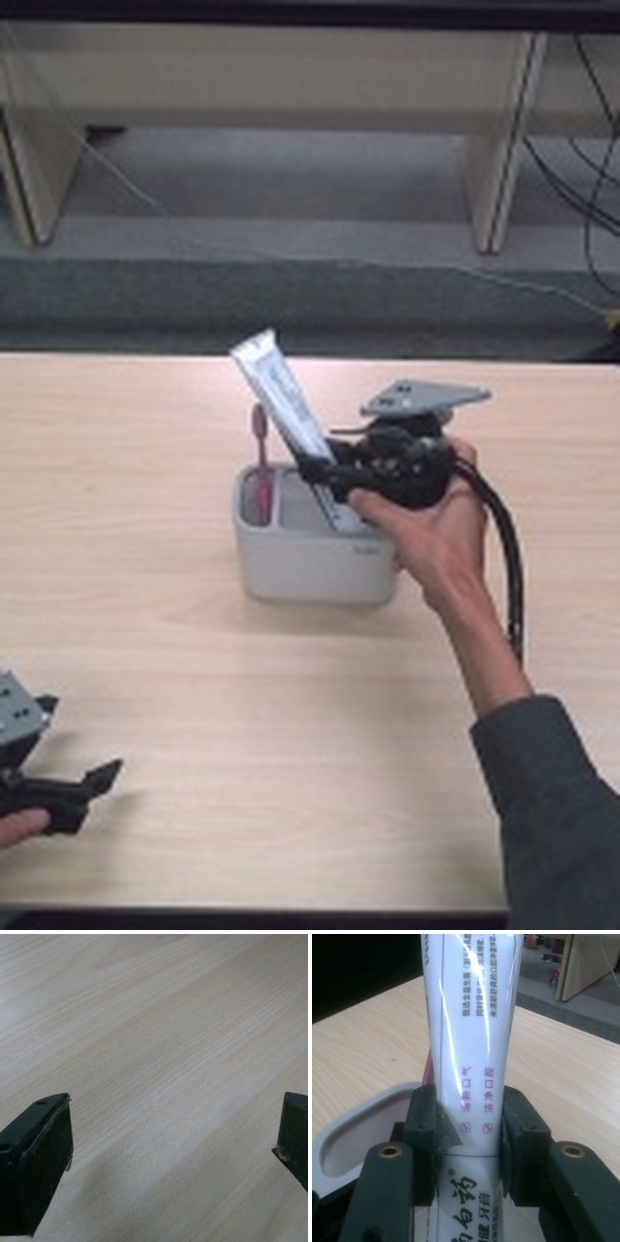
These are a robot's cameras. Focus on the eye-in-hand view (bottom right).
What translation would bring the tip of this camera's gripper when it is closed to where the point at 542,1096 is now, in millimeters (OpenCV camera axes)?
(81, 2, 189)

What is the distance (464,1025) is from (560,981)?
65.92 inches

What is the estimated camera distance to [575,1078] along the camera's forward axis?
31.7 cm

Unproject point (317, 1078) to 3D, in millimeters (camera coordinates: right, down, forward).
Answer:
(-189, -12, 338)

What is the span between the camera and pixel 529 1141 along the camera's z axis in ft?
0.24

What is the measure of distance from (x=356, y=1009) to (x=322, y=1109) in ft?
0.73

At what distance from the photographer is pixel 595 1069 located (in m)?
0.33

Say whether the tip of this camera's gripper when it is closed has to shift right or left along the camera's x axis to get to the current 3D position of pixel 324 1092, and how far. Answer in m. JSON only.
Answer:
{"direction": "left", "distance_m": 0.168}

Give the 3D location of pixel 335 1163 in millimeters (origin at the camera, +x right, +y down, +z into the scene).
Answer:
(-66, 38, 135)

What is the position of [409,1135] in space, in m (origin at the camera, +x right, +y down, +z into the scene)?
(-0.015, 0.012, 0.070)

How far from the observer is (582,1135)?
265mm

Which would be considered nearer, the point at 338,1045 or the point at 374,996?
the point at 338,1045

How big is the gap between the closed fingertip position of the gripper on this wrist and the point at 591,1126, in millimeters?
200

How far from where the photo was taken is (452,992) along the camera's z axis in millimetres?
79

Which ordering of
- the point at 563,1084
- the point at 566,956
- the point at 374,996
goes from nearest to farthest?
the point at 563,1084 < the point at 374,996 < the point at 566,956

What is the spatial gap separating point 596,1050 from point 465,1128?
31.6cm

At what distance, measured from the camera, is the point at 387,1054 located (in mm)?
366

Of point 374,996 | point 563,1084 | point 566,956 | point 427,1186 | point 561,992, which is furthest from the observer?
point 561,992

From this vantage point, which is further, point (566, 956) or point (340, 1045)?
point (566, 956)

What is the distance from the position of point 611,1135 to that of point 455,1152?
0.23m

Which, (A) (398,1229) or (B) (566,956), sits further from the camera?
(B) (566,956)

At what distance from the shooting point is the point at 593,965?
5.398 feet

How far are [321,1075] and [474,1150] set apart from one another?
1.062 ft

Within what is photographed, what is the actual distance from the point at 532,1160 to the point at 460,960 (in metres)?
0.06

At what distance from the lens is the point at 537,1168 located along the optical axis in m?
0.07

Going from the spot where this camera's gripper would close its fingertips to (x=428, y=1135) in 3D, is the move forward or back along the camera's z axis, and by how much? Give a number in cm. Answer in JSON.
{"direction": "back", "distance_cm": 4.2}

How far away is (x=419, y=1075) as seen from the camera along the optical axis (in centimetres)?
33.3
